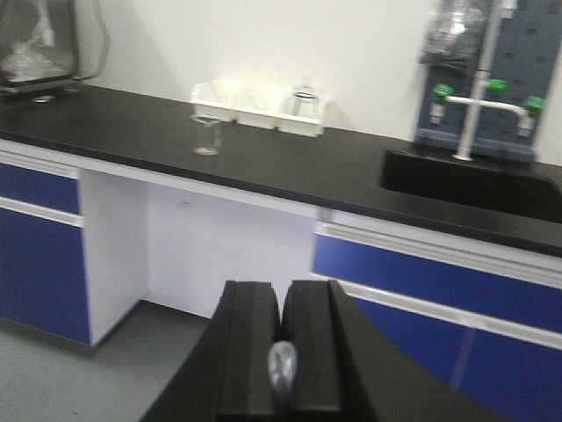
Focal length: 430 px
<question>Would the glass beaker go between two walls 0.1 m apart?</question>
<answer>Yes</answer>
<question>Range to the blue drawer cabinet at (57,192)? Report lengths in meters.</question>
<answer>The distance between the lens and the blue drawer cabinet at (57,192) is 1.203 m.</answer>
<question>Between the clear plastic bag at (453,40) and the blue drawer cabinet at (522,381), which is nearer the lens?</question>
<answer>From the camera's viewpoint, the closer of the blue drawer cabinet at (522,381) and the clear plastic bag at (453,40) is the blue drawer cabinet.</answer>
